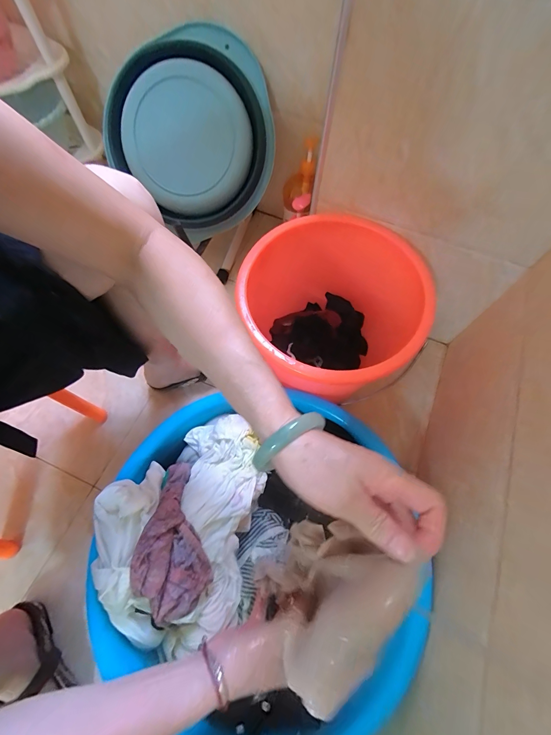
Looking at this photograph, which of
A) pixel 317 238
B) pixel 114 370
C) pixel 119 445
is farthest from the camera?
pixel 119 445

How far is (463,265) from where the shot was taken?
60.7 cm

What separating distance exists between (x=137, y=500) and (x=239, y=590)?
0.655 feet

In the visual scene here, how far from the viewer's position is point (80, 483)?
2.158ft

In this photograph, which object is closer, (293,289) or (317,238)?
(317,238)

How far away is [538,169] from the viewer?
0.432 m

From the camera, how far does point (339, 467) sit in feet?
0.710

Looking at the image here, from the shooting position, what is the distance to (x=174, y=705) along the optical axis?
0.263 meters

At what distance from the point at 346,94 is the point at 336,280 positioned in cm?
30.4

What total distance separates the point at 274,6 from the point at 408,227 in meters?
0.480

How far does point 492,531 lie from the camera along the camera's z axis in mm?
395

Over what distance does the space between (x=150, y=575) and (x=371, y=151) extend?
2.297 ft

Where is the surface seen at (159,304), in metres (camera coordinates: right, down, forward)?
(-0.102, -0.056, 0.279)

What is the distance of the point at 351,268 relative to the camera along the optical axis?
2.086ft

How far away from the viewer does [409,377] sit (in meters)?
0.827

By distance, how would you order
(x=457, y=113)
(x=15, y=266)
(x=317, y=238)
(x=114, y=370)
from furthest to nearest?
(x=317, y=238) > (x=114, y=370) > (x=457, y=113) > (x=15, y=266)

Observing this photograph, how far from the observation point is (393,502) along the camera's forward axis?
0.228 m

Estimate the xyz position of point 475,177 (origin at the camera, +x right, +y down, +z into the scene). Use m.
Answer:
(0.299, -0.284, 0.472)

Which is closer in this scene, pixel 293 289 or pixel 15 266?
pixel 15 266

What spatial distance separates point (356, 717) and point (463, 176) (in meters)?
0.765

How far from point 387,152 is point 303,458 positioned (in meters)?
0.517

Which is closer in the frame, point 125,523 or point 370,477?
point 370,477

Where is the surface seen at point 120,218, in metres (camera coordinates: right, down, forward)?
(-0.124, -0.119, 0.252)
